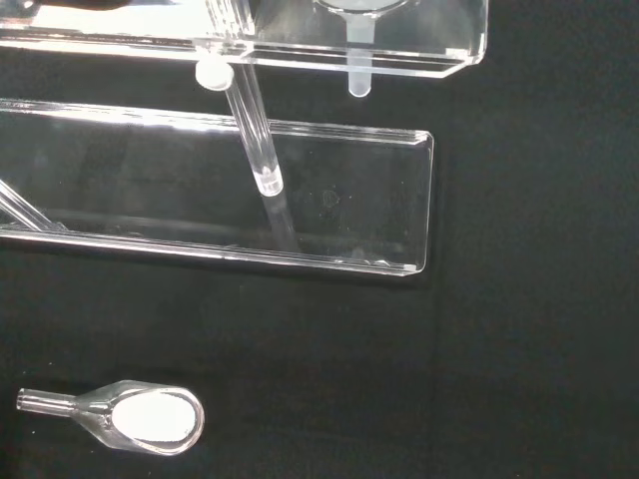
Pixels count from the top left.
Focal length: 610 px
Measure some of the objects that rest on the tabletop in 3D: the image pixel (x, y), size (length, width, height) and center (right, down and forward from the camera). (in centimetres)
1. glass weighing funnel: [131, 415], [10.3, 3.3, 2.0], [-11.3, 9.3, 32.8] cm

